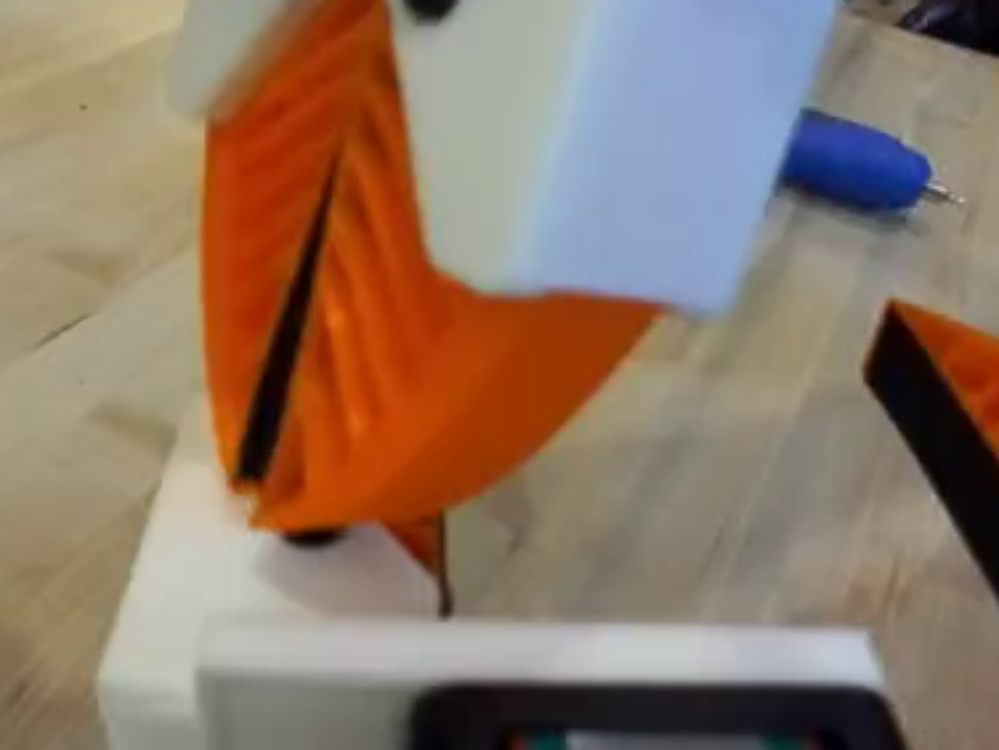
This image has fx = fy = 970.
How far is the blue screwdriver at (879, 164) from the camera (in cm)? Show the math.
Actual span ≈ 4.3 cm
Opposite edges: (865, 208), (888, 138)
Span in pixels = √((888 - 865)² + (208 - 138)²) = 74 px
Distance = focal length × actual span / span in pixels = 970 × 4.3 / 74 = 56.4 cm
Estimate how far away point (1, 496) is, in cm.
34.0
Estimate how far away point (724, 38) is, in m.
0.099
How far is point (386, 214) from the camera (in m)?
0.130
